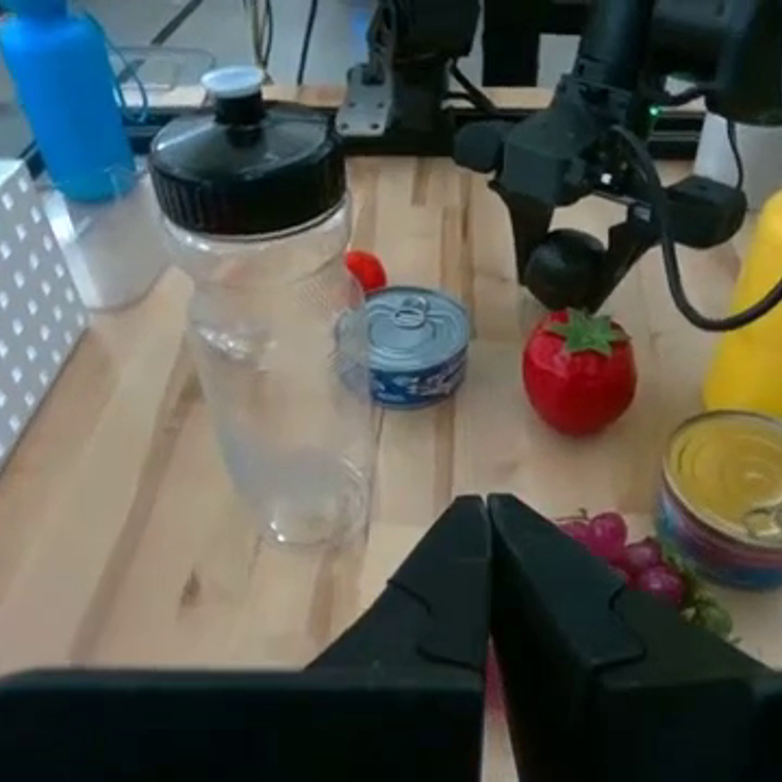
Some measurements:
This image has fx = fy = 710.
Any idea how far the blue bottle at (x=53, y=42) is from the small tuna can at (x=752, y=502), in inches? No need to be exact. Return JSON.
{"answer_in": 23}
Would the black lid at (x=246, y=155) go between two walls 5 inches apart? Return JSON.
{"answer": true}
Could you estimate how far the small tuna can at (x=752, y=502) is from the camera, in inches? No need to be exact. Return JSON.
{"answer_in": 13}
